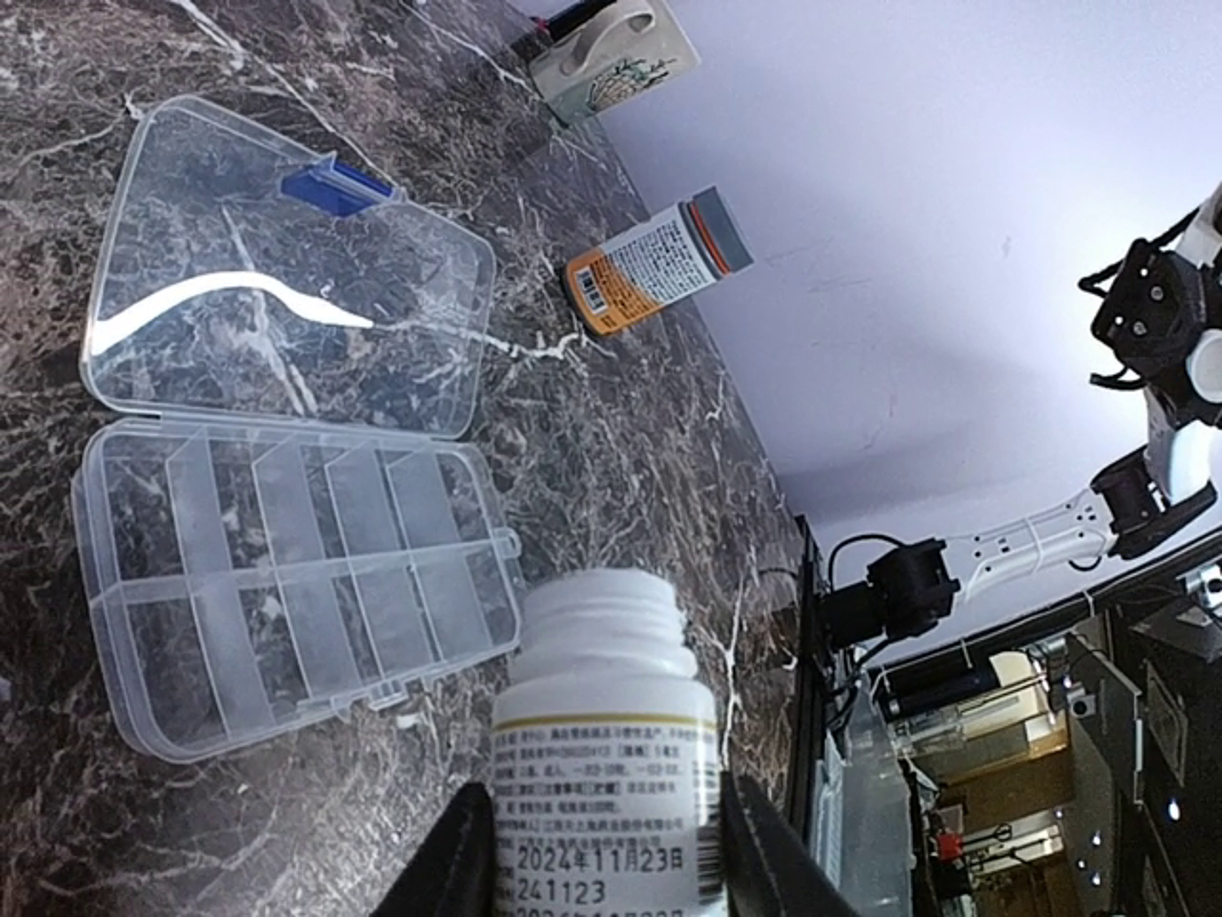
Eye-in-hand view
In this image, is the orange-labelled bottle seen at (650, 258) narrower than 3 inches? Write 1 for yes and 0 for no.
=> 1
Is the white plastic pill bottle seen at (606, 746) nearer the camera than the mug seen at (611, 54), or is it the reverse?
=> The white plastic pill bottle
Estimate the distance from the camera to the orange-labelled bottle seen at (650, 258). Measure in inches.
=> ~14.1 inches
